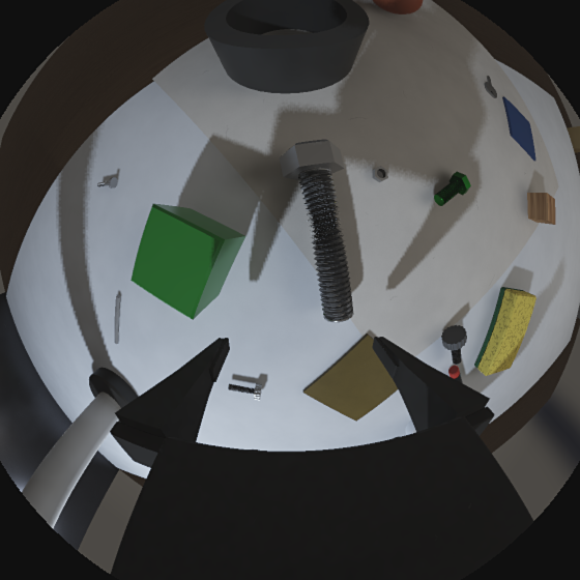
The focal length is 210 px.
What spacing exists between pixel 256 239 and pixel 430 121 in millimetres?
170

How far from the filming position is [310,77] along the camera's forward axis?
83mm

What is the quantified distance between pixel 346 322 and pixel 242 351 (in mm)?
83

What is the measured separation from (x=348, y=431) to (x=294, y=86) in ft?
1.019

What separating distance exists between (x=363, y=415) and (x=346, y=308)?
5.21 inches

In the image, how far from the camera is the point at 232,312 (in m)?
0.148

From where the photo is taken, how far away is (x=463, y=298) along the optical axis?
14.1 cm

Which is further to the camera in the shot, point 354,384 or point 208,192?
point 354,384

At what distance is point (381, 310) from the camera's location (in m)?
0.145

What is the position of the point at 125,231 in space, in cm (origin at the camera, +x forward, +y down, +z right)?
(13.1, -4.8, -13.5)

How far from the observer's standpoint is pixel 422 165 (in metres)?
0.113

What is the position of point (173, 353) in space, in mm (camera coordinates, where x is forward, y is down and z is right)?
(161, 57, -104)

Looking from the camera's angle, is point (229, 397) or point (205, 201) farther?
point (229, 397)

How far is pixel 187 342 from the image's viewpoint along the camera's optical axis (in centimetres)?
15.7

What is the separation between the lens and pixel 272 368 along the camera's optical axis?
0.161 meters

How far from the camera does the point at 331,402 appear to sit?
0.167 m

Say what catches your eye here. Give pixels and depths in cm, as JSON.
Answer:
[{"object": "nut", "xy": [382, 171], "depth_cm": 11.5}, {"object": "tile", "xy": [353, 382], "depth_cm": 16.0}, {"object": "block", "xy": [184, 258], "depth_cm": 9.1}, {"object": "bolt", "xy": [320, 197], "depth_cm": 10.4}]
